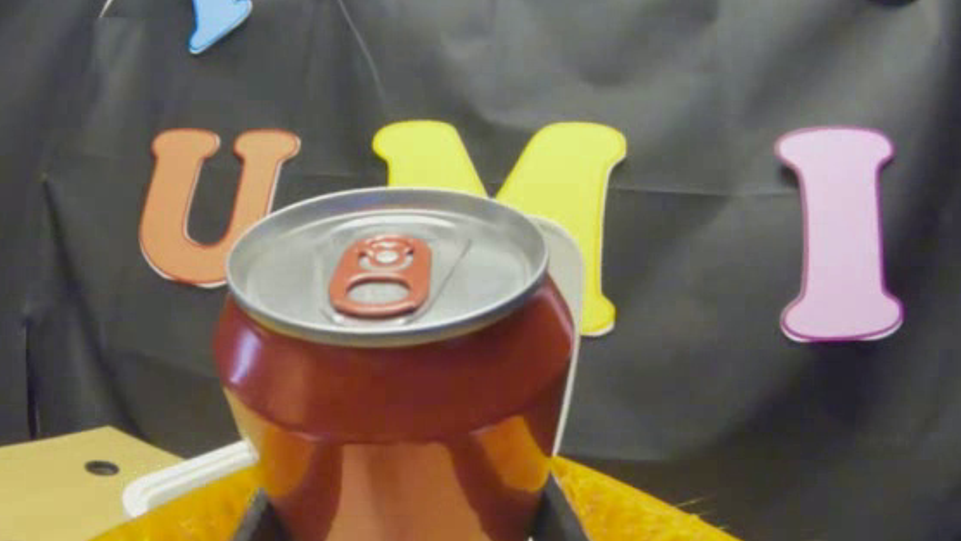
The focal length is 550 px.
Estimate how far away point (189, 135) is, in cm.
92.7
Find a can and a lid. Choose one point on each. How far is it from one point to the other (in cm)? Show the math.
Can: pixel (393, 337), depth ≈ 7.7 cm
Lid: pixel (379, 268), depth ≈ 9.0 cm
Offset across the image ≈ 1.0 cm
Depth offset = 9.0 − 7.7 = 1.3 cm
Straight-line distance = √(offset across the image² + depth offset²) = √(1.0² + 1.3²) = 1.6 cm
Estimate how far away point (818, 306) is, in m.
0.514
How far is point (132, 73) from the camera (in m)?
1.012
